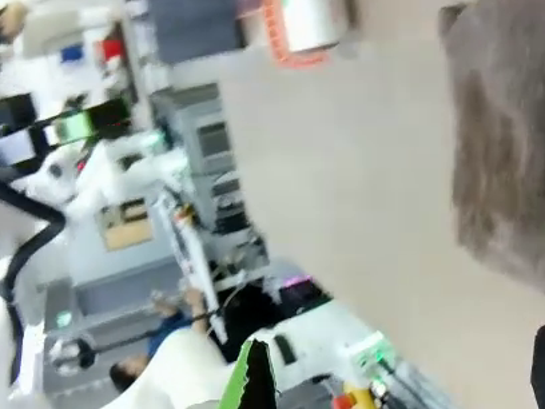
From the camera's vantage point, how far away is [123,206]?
2.98 meters

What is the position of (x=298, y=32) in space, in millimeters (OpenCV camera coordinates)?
(20, -142, 387)

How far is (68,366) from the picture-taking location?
2070 mm

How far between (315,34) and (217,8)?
0.09 m

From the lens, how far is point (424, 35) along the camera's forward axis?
1.053ft

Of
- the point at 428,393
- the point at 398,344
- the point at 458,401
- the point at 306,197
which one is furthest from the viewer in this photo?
the point at 428,393

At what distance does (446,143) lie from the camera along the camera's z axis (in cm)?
33.5

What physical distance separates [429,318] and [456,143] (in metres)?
0.19

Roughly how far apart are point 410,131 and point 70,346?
7.133 feet

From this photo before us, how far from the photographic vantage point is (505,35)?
0.753ft

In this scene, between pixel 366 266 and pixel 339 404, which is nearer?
pixel 366 266

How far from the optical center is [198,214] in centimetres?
227.2

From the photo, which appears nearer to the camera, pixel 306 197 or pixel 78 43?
pixel 306 197

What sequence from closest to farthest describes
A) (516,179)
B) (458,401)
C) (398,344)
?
(516,179), (458,401), (398,344)

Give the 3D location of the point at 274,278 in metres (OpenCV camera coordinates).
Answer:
(0.007, 0.369, 2.408)

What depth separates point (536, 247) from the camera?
0.23 metres

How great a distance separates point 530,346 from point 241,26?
344mm

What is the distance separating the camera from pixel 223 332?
8.230ft

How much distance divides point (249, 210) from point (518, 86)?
711mm

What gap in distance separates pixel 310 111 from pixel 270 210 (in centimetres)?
27.5

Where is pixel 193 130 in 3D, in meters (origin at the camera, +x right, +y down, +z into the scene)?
(-0.365, -0.337, 2.188)

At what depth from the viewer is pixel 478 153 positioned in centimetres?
27.8

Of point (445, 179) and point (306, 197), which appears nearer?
point (445, 179)
